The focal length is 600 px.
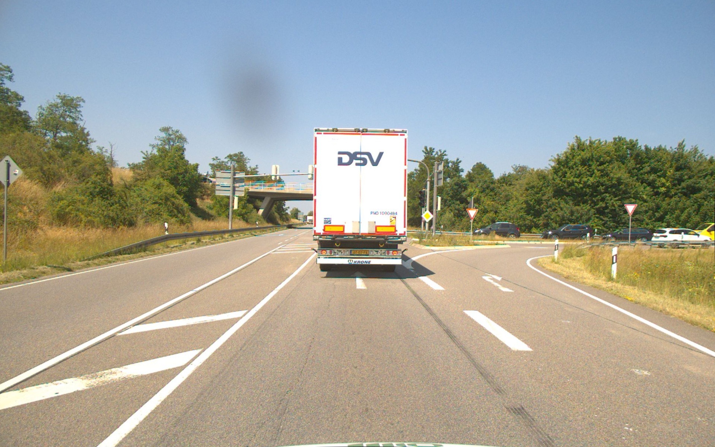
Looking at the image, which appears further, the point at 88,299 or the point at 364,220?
the point at 364,220

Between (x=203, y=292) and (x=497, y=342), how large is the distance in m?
6.68

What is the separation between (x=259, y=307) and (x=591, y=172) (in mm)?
58789

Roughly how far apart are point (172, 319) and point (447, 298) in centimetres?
532

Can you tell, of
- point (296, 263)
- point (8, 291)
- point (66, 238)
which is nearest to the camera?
point (8, 291)

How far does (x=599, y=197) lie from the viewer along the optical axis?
203 feet

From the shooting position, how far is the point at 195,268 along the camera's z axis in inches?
730

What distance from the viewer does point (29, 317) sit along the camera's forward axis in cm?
918

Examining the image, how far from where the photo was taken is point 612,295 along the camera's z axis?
1327 cm

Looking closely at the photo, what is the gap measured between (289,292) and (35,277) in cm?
740

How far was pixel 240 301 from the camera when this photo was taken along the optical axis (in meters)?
11.2

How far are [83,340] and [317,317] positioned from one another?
132 inches

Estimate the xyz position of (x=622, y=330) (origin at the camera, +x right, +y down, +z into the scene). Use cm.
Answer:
(377, 153, 875)

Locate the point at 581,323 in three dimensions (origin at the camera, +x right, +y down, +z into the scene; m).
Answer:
(3.37, 1.52, 9.28)

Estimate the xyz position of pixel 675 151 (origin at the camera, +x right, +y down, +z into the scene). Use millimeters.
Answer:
(33811, -7123, 65139)

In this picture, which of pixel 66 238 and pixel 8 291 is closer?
pixel 8 291

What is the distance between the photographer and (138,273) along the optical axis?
54.4ft

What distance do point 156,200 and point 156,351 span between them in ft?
131

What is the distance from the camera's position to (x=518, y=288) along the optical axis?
45.9 ft

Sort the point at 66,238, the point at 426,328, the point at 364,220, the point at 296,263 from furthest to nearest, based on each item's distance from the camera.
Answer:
1. the point at 66,238
2. the point at 296,263
3. the point at 364,220
4. the point at 426,328

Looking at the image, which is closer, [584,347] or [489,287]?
[584,347]

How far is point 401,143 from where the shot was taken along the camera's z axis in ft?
53.4

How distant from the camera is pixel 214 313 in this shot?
9.61m
